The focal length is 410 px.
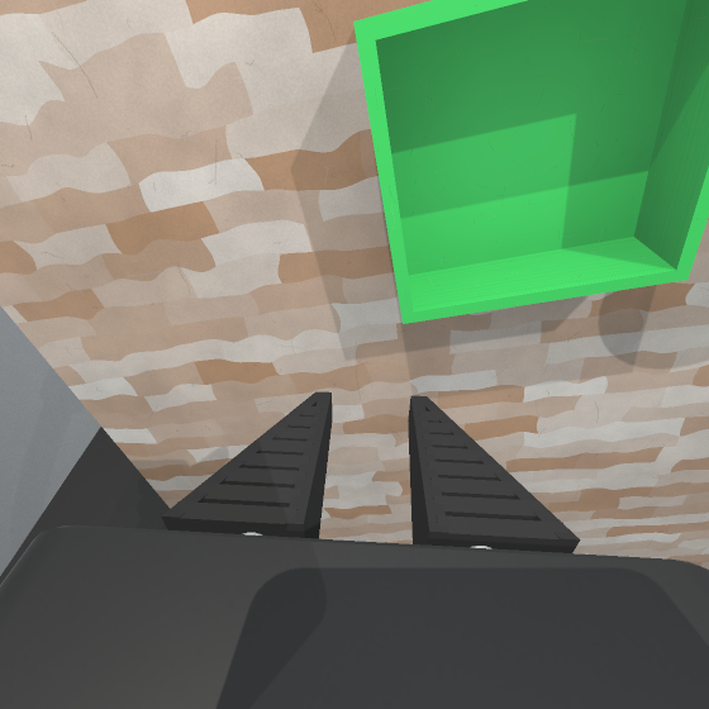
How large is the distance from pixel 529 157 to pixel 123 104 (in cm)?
16.1

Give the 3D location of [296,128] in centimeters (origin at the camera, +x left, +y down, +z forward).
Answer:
(2.3, -8.9, 16.2)

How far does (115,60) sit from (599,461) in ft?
1.135

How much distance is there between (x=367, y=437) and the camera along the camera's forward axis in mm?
277

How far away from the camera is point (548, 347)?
226mm

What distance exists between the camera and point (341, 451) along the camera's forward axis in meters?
0.288

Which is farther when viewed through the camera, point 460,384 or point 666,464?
point 666,464

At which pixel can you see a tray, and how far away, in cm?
[537,147], 16.1 cm

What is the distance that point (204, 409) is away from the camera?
0.264 meters

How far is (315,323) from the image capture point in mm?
220

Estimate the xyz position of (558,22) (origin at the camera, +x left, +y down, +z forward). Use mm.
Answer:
(-69, -112, 137)

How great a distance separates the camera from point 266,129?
0.532 ft

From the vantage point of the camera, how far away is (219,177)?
0.174 metres

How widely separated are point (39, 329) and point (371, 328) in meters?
0.185

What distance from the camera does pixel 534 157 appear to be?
0.163 metres

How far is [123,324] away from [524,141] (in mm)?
214

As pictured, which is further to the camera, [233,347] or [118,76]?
[233,347]

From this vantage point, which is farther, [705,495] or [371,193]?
[705,495]
